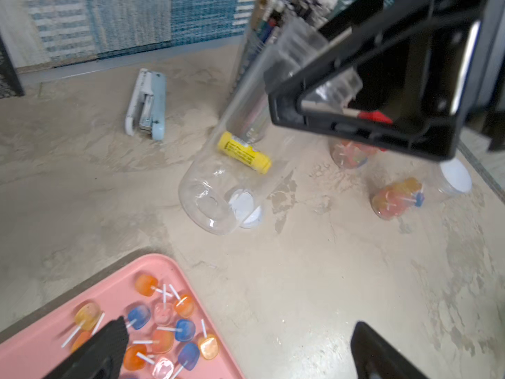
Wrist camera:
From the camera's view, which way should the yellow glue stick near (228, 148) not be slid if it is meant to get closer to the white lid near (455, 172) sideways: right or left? Left
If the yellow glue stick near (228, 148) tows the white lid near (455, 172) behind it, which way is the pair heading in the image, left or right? Left
